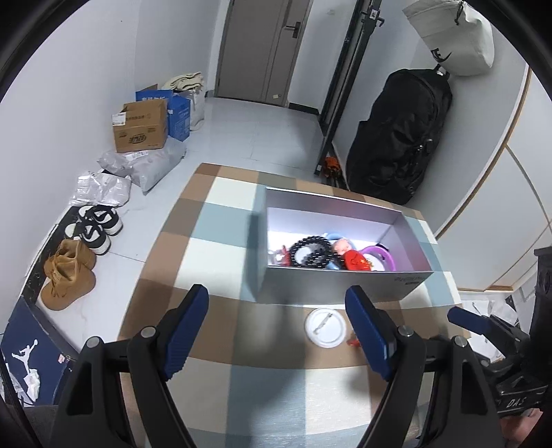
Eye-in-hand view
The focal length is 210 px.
Quick one: pixel (167, 401) nearer the lens than pixel (274, 358)? (Y/N)
Answer:
Y.
Pick the nearer of pixel (296, 390) and pixel (280, 153). Tell me briefly.
Answer:
Measured from the camera, the closer of pixel (296, 390) and pixel (280, 153) is pixel (296, 390).
Ranking pixel (136, 107) and pixel (419, 133) by distance from the camera, which comes out farther? Tell me briefly.
Answer:
Comparing pixel (419, 133) and pixel (136, 107), the more distant object is pixel (136, 107).
Could you estimate how far pixel (173, 353) is from the camera? Tell me briefly.
Answer:
Pixel (173, 353) has a depth from the camera of 6.2 cm.
